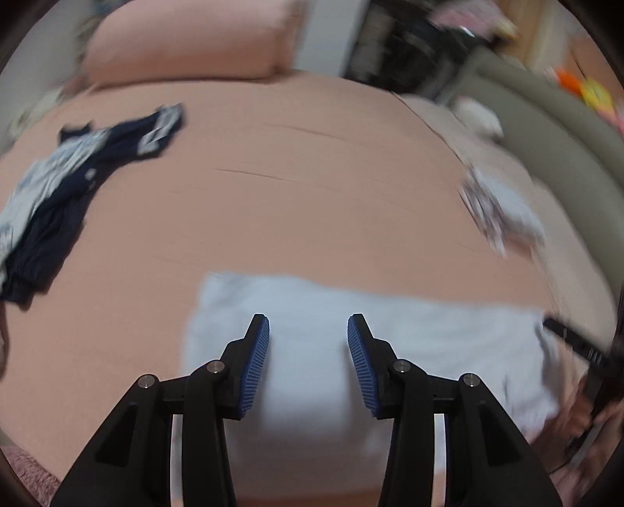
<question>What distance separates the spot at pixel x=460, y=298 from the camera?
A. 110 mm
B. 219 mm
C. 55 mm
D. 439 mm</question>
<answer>B</answer>
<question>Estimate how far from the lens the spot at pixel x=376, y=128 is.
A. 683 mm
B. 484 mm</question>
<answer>B</answer>
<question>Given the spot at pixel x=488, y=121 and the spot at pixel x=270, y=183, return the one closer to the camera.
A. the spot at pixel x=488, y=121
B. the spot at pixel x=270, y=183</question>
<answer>B</answer>
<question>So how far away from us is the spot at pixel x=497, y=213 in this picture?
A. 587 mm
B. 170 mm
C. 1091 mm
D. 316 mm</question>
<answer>D</answer>
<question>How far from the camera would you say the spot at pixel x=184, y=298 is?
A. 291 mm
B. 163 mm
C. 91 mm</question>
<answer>B</answer>
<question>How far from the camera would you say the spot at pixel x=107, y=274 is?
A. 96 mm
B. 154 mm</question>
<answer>B</answer>
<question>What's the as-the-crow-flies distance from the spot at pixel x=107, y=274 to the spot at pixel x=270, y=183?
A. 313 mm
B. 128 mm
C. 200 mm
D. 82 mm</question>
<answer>C</answer>
